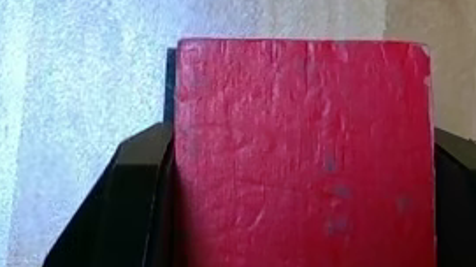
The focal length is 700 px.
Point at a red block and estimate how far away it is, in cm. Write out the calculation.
Position in the image: (304, 171)
Opposite edges: (178, 171), (432, 171)
Size in the image = 432 - 178 = 254 px
Actual size ≈ 4.0 cm
Distance from the camera = focal length · actual size / size in the image = 700 · 4.0 / 254 = 11.0 cm
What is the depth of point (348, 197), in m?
0.109
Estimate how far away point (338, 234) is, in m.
0.109
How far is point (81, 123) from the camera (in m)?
0.158
